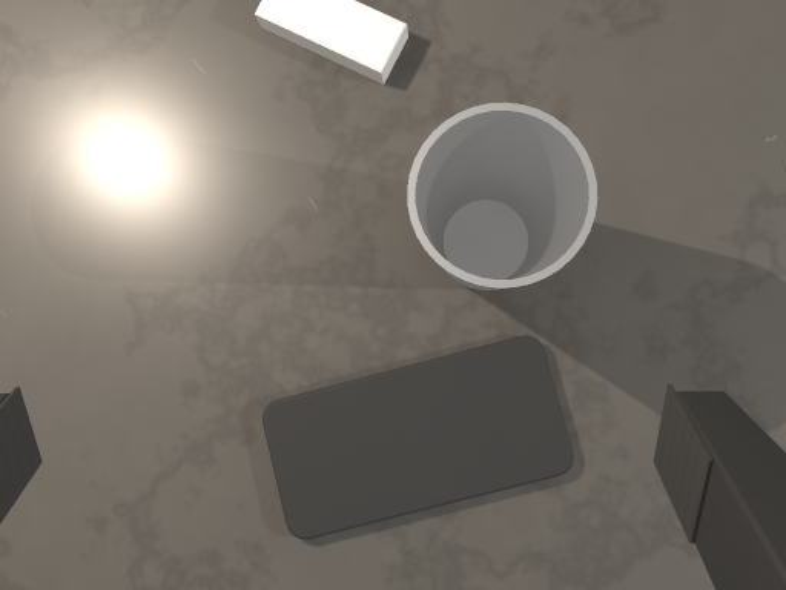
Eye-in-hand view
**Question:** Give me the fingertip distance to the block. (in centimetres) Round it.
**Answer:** Around 31 cm.

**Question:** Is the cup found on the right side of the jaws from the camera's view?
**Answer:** Yes.

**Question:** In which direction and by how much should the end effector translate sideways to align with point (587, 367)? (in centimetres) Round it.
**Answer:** Right by 10 cm.

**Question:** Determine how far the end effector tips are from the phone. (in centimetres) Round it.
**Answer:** Around 26 cm.

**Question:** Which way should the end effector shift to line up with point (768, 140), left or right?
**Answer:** Right.

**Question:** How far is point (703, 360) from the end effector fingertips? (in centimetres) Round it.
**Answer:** Around 30 cm.

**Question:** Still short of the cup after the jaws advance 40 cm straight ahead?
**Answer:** No.

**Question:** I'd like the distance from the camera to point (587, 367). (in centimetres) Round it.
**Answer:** Around 36 cm.

